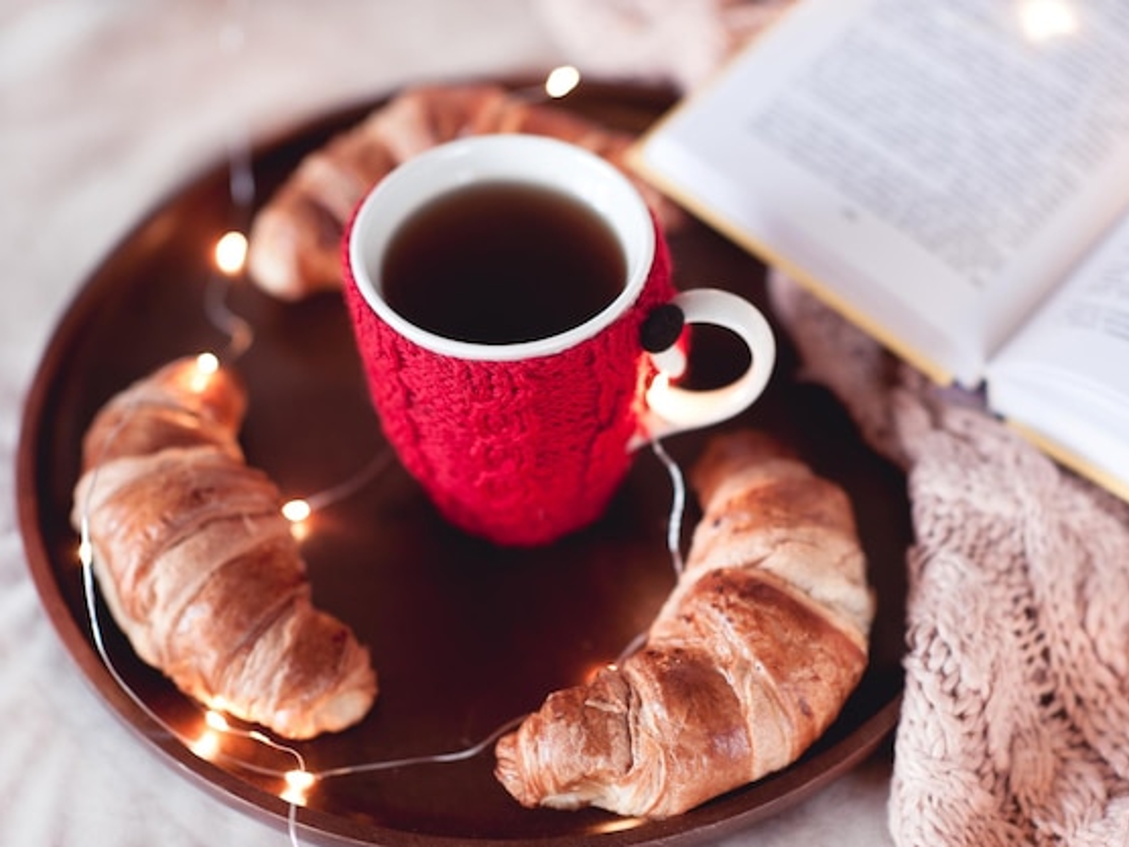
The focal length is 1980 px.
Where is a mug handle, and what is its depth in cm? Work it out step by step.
Location: (715, 399)
Endpoints: (634, 447), (750, 303)
Apparent size = sqrt((750 - 634)**2 + (447 - 303)**2) = 185 px
Real size ~ 4.8 cm
Distance from the camera = focal length * real size / apparent size = 1980 * 4.8 / 185 = 51.4 cm
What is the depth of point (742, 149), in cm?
59.7
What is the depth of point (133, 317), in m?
0.594
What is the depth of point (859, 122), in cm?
59.8
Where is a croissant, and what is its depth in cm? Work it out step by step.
Location: (378, 151)
Endpoints: (248, 240), (626, 135)
Apparent size = sqrt((626 - 248)**2 + (240 - 135)**2) = 392 px
Real size ~ 12.0 cm
Distance from the camera = focal length * real size / apparent size = 1980 * 12.0 / 392 = 60.6 cm
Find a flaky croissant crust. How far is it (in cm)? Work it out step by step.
Location: (715, 653)
Endpoints: (577, 807), (845, 498)
Apparent size = sqrt((845 - 577)**2 + (807 - 498)**2) = 409 px
Real size ~ 10.5 cm
Distance from the camera = focal length * real size / apparent size = 1980 * 10.5 / 409 = 50.8 cm
